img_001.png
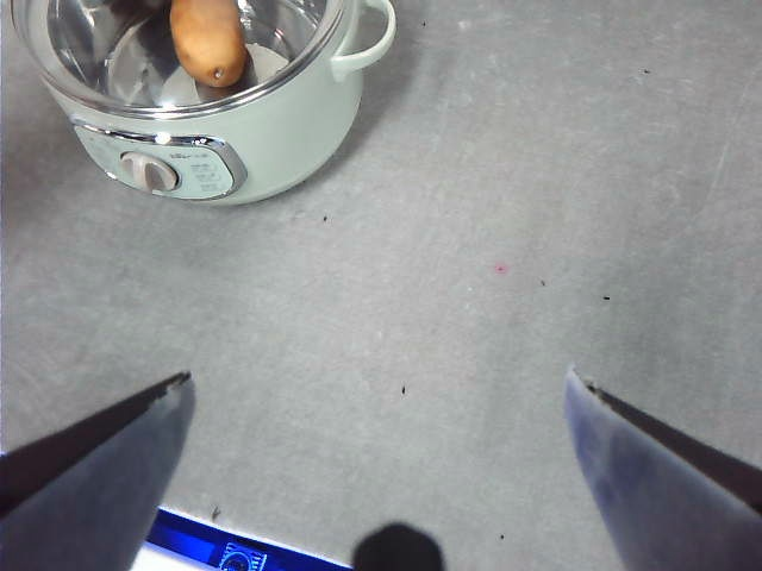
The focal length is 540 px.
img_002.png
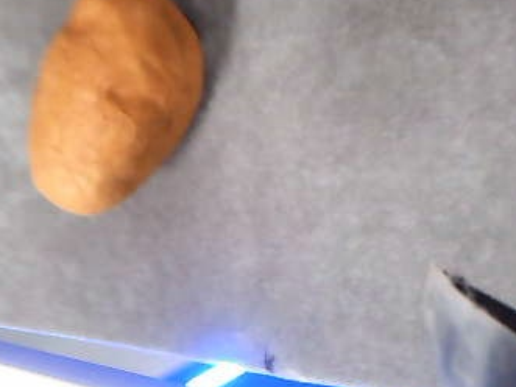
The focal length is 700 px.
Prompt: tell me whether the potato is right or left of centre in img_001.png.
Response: Left.

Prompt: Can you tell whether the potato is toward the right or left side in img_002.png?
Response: Left.

